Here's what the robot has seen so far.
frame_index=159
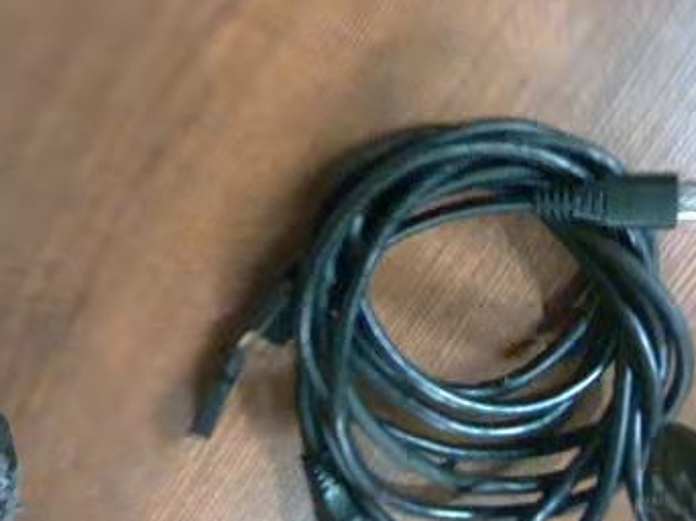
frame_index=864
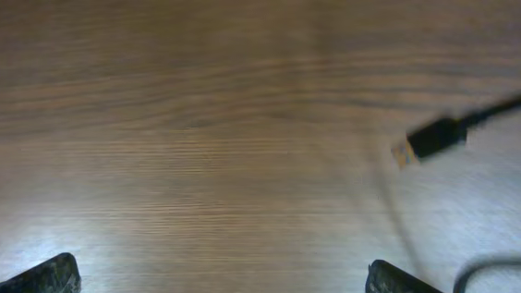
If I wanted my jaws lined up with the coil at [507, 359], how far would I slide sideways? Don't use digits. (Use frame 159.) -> right by six centimetres
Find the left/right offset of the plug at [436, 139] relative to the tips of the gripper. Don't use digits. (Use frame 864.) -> right by fourteen centimetres
